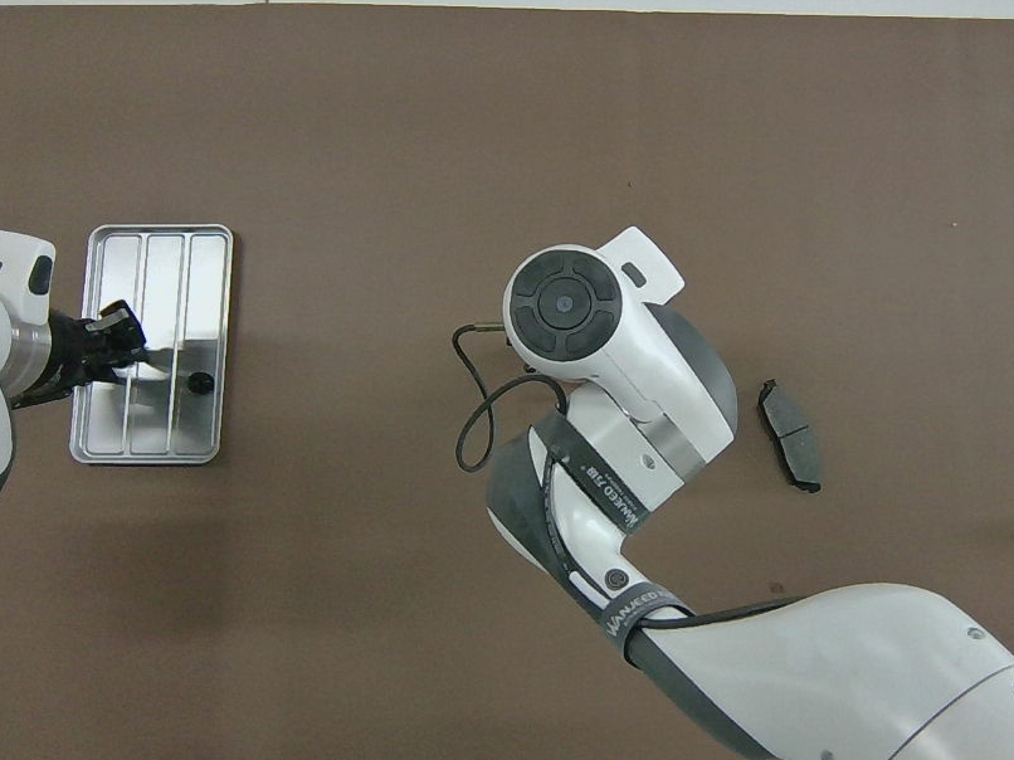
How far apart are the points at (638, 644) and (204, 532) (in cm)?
56.0
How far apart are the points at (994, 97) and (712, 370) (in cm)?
58.0
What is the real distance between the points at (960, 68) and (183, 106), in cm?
83.1
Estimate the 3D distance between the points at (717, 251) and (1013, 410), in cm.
34.2
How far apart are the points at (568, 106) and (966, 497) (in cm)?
57.5
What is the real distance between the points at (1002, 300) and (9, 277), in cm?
89.1
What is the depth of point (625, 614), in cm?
48.8
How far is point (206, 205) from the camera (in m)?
0.89
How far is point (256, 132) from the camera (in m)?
0.90
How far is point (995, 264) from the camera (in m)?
0.89
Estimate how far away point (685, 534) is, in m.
0.85
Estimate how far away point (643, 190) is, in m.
0.90
